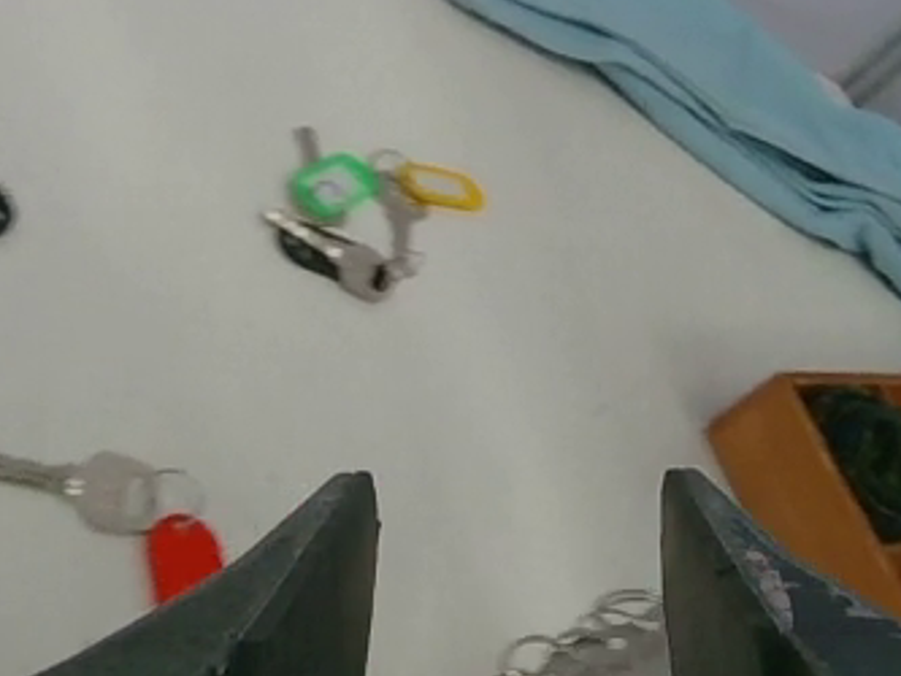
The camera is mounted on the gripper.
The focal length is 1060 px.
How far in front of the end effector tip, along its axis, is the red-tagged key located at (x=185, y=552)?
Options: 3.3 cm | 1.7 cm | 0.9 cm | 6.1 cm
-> 6.1 cm
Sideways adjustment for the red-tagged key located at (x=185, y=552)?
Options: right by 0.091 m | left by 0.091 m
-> left by 0.091 m
